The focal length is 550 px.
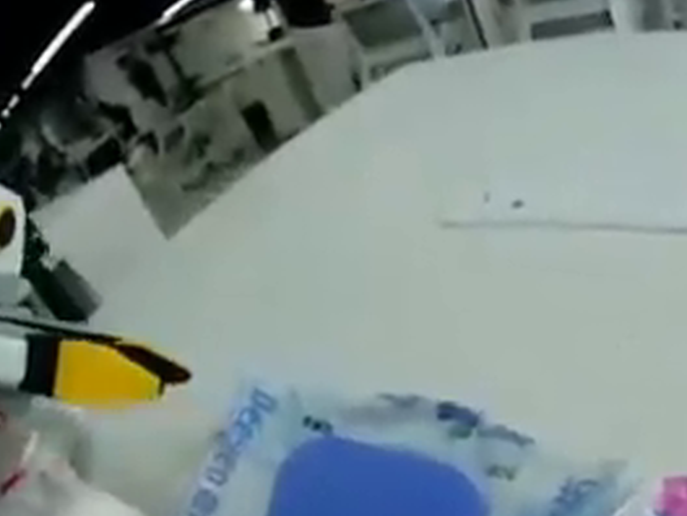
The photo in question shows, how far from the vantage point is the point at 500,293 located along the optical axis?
12.69 inches

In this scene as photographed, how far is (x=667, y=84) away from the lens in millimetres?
522

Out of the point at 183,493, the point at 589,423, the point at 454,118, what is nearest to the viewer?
the point at 589,423

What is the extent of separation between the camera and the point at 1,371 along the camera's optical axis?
7.38 inches

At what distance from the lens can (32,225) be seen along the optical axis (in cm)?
69.3

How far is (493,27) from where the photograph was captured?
11.334 feet

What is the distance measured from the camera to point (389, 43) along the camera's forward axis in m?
2.772

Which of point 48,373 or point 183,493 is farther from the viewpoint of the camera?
point 183,493

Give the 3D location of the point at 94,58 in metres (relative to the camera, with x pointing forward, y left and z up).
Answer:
(4.913, 2.536, 2.104)

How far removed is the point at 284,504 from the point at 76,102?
5.644m

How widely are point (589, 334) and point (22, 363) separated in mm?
265

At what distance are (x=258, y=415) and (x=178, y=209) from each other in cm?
413.7

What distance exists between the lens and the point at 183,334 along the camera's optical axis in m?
0.477

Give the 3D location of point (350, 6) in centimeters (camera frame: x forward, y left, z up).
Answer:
(272.1, 2.2, 134.5)

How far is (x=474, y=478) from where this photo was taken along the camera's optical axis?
20.8 cm

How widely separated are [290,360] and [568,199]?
23.2 centimetres

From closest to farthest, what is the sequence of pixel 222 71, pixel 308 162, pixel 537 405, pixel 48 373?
1. pixel 48 373
2. pixel 537 405
3. pixel 308 162
4. pixel 222 71

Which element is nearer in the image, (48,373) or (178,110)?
(48,373)

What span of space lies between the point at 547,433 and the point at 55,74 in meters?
5.881

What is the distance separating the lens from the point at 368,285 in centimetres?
39.8

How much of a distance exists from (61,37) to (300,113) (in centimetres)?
283.1

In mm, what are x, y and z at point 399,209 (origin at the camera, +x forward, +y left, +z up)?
(486, -48, 43)

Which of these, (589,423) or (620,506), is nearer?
(620,506)
